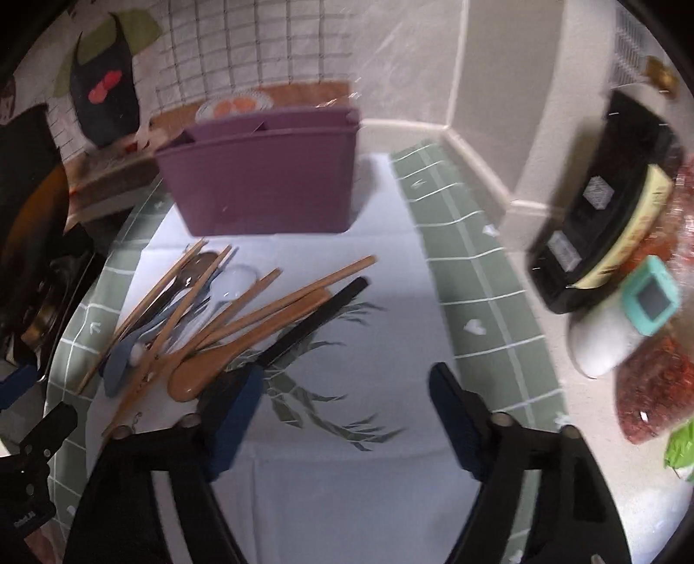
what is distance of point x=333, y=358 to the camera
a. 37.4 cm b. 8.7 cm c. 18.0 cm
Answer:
c. 18.0 cm
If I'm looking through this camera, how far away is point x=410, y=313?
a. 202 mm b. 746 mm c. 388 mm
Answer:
a. 202 mm
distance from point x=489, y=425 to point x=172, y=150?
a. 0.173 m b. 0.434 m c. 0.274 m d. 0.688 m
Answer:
c. 0.274 m
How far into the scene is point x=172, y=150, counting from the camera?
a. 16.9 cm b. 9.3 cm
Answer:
a. 16.9 cm
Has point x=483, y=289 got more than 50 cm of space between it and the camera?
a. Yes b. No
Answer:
b. No
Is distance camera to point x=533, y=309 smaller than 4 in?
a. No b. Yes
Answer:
a. No
